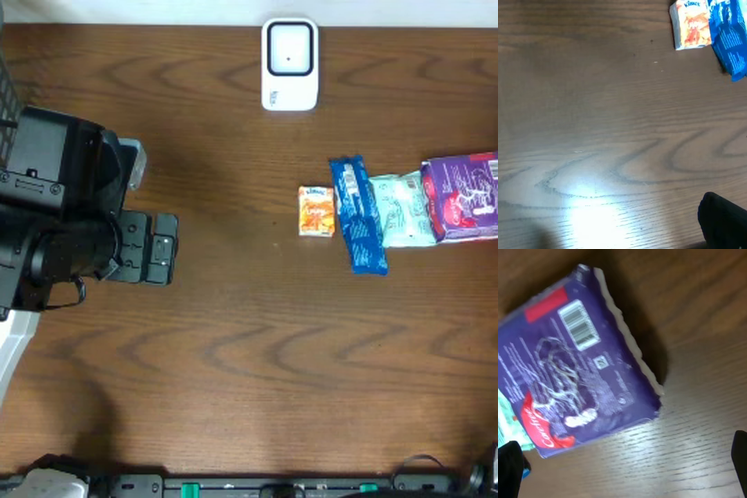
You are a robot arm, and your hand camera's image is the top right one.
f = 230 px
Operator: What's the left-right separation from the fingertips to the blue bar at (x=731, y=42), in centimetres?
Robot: 23.5 to the right
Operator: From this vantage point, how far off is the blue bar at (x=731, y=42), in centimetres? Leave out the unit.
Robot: 37.1
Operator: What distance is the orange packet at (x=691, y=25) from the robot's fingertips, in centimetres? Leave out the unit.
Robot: 36.1
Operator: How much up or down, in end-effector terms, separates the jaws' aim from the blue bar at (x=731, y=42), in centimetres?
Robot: 3.4 up
